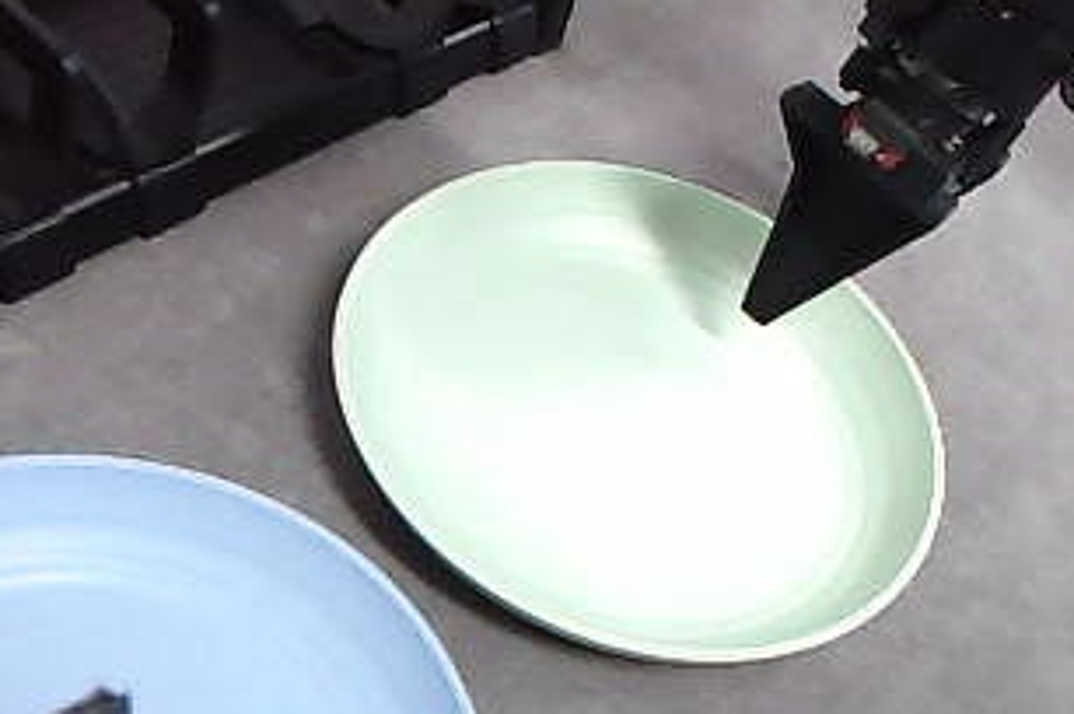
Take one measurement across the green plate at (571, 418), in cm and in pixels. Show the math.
True size ~ 20.2 cm
Edge pixels: (386, 221), (883, 608)
Apparent size = sqrt((883 - 386)**2 + (608 - 221)**2) = 630 px
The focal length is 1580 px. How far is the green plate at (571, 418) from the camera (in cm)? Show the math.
Distance = focal length * true size / apparent size = 1580 * 20.2 / 630 = 50.7 cm
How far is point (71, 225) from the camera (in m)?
0.476
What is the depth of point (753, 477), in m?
0.520
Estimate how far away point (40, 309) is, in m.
0.477
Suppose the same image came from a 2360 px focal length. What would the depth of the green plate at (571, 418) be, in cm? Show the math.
Distance = focal length * true size / apparent size = 2360 * 20.2 / 630 = 75.7 cm
